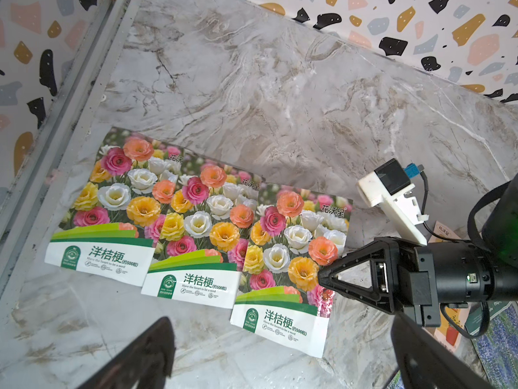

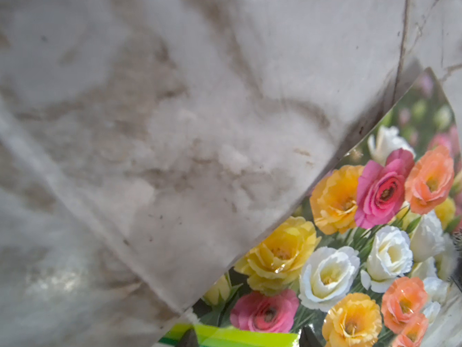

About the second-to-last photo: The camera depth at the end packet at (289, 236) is 276 mm.
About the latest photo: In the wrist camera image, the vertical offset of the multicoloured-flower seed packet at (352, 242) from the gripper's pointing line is 30 mm up.
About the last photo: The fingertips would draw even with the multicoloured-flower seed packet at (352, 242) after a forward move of 21 mm.
